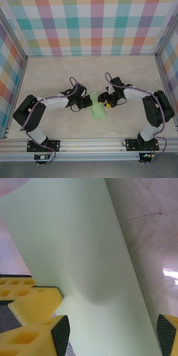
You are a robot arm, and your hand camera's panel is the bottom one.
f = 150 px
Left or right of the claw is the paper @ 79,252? left
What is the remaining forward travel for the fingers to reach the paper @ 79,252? 1.0in
